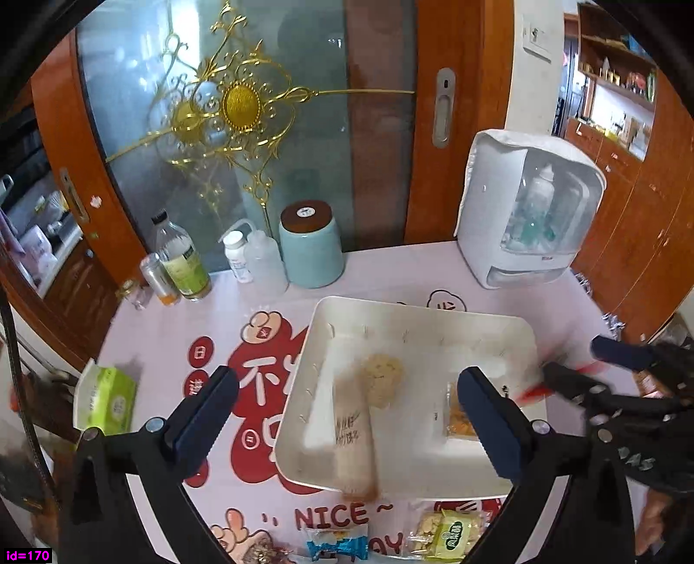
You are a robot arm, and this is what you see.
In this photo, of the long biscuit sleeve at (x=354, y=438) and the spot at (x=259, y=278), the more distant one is the spot at (x=259, y=278).
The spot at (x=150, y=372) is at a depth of 38.2 cm.
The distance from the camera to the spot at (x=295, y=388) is 29.0 cm.
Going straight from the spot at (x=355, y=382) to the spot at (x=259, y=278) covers 24.8 cm.
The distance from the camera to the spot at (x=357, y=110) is 38.4 cm.
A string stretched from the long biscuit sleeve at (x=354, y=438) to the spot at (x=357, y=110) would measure 49.4 cm.
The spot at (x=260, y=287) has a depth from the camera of 47.6 cm.
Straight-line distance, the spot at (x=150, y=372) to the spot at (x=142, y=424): 10.2 cm.
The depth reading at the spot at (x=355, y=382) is 34.3 cm.
